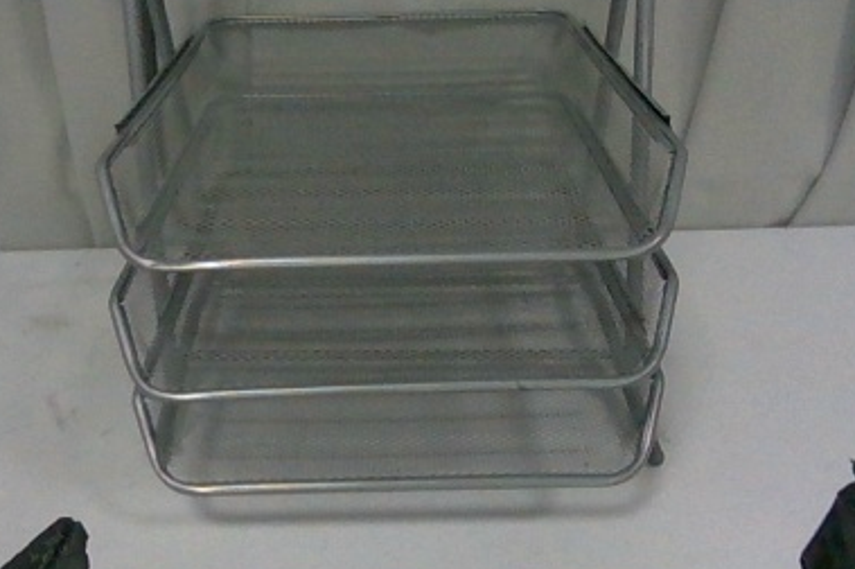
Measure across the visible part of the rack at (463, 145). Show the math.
Physical span ≈ 24.1 cm
Edges: (112, 218), (676, 202)
Span in pixels = √((676 − 112)² + (218 − 202)²) = 564 px
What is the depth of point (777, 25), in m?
0.634
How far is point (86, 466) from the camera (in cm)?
50.9
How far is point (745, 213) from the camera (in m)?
0.721
